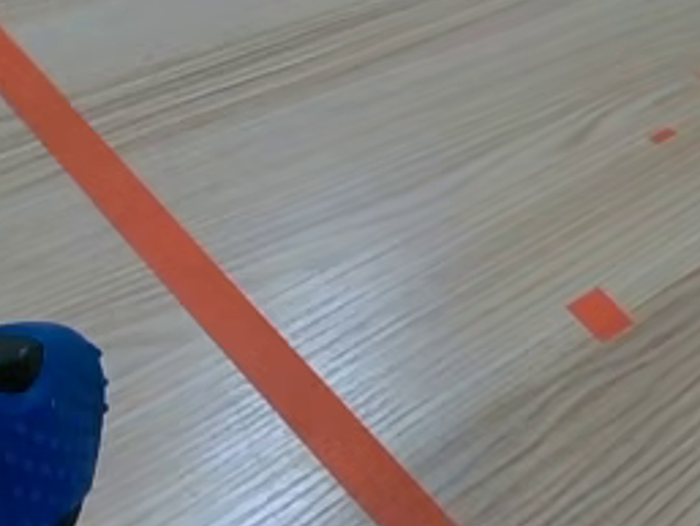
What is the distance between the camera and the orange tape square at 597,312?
39.5 centimeters
